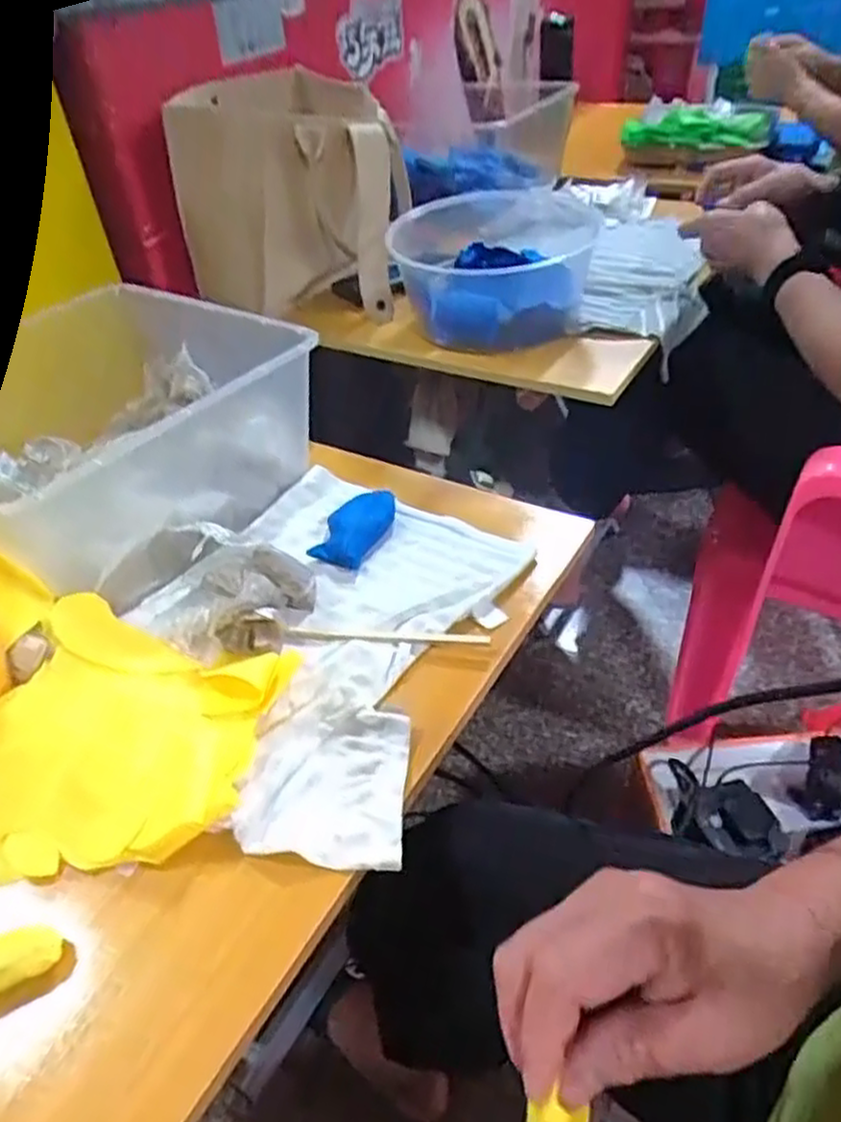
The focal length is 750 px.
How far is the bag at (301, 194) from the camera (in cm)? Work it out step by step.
Opposite edges: (285, 68), (285, 317)
Physical size ≈ 29.6 cm
Size in pixels = 317 − 68 = 249 px
Depth = focal length × physical size ÷ size in pixels = 750 × 29.6 ÷ 249 = 89.2 cm
